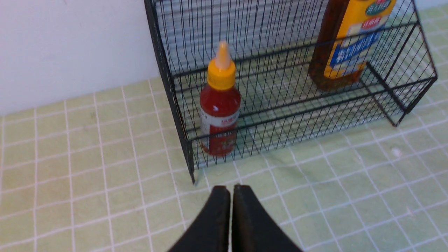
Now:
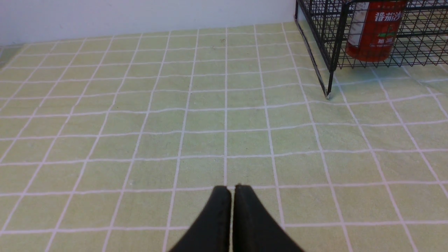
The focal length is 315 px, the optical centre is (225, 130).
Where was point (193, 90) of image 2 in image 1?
[75, 197]
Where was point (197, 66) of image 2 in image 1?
[73, 161]
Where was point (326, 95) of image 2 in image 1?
[193, 181]
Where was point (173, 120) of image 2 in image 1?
[62, 243]
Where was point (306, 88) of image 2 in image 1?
[177, 174]
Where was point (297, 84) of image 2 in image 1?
[169, 170]
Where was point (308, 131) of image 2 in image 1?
[181, 229]
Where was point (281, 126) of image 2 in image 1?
[159, 228]
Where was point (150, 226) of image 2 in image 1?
out of view
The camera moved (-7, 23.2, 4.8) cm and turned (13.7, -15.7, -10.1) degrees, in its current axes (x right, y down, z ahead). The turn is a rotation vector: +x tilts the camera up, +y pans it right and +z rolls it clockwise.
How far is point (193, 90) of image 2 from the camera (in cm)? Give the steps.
Same point in image 1: (75, 197)
Lens distortion: small
Corrected for the turn = (75, 197) rotated by (-13.7, 15.7, 10.1) degrees = (149, 251)
Parallax in y = 251 − 90 = 161 px
Pixels from centre = 251 − 130 = 121 px
Depth = (focal length × move down − pixels from centre × move ahead) / parallax = (315 × 23.2 − 121 × 4.8) / 161 = (7308 − 580.8) / 161 = 6727.2 / 161 = 41.8 cm
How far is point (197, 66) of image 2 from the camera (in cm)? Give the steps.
Same point in image 1: (73, 161)
Lens distortion: small
Corrected for the turn = (73, 161) rotated by (-13.7, 15.7, 10.1) degrees = (156, 215)
Parallax in y = 215 − 66 = 149 px
Pixels from centre = 215 − 130 = 85 px
Depth = (focal length × move down − pixels from centre × move ahead) / parallax = (315 × 23.2 − 85 × 4.8) / 149 = (7308 − 408) / 149 = 6900 / 149 = 46.3 cm
